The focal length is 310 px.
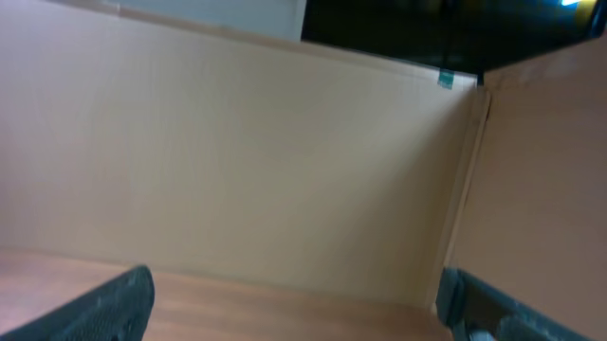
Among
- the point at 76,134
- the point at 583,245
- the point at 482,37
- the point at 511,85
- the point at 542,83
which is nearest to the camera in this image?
the point at 583,245

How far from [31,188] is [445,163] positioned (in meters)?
1.285

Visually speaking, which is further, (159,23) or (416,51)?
(416,51)

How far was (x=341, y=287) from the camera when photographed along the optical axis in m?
1.010

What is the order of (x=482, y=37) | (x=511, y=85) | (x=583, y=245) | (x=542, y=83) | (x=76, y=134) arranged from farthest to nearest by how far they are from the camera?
(x=482, y=37)
(x=76, y=134)
(x=511, y=85)
(x=542, y=83)
(x=583, y=245)

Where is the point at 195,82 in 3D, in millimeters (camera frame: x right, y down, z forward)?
(-312, -259, 915)

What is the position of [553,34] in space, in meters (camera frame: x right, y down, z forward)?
(2.161, -1.155, 2.603)

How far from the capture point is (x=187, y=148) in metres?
0.936

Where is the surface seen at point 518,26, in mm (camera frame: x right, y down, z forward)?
(1854, -1215, 2591)

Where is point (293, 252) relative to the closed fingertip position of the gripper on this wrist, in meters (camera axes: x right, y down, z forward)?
(-0.022, 0.232, 0.894)

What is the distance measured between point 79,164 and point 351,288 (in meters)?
0.940

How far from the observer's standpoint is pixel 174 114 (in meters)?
0.923

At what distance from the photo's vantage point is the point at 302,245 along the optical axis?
0.988m

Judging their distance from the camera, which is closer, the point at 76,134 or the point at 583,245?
the point at 583,245

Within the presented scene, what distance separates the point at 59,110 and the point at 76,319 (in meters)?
1.100

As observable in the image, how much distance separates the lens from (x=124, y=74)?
904 millimetres

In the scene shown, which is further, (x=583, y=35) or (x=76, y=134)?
(x=583, y=35)

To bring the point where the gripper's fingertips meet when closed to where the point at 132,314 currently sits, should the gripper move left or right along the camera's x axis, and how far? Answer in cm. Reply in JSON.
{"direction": "left", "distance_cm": 4.5}

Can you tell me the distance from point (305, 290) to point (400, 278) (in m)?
0.315

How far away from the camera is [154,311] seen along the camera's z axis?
0.798 metres

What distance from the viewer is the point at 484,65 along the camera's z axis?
263.5cm

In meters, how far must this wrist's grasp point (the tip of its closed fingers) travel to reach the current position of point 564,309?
0.748

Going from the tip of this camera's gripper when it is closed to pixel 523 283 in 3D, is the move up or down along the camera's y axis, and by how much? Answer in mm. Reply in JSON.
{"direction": "down", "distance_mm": 225}

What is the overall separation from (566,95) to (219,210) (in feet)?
3.088

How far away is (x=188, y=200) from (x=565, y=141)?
0.983 metres

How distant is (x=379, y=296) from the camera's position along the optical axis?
1.019 metres

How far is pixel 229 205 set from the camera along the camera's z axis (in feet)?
3.156
